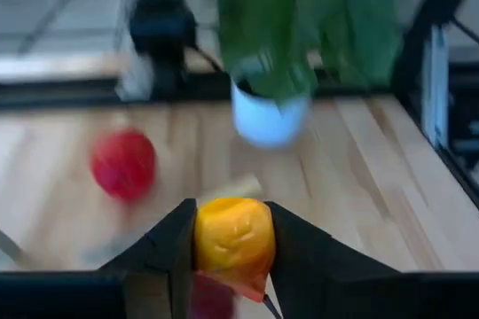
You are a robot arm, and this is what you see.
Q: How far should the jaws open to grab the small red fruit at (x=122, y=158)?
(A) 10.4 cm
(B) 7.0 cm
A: (B)
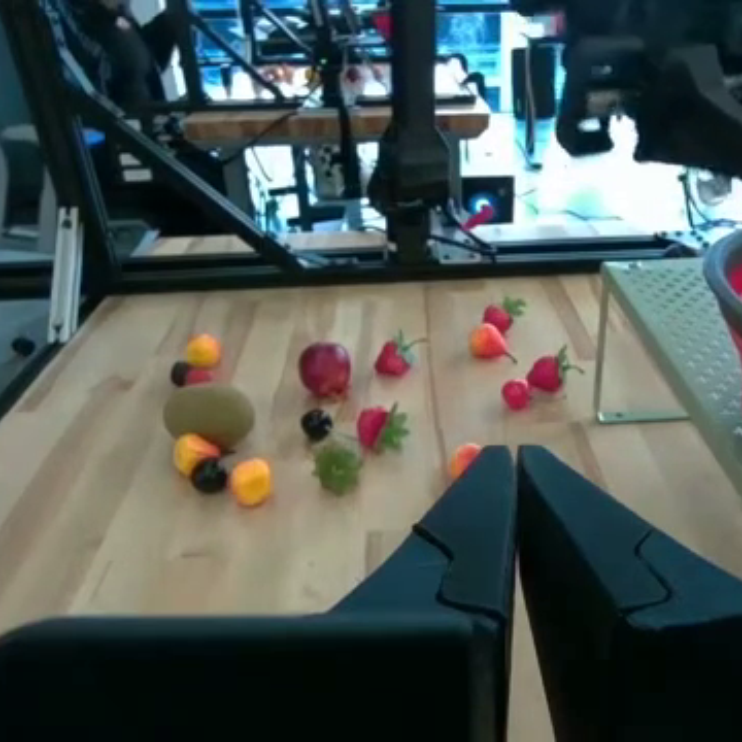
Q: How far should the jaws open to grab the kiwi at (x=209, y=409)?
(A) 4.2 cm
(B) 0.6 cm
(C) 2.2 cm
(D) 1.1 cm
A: (A)
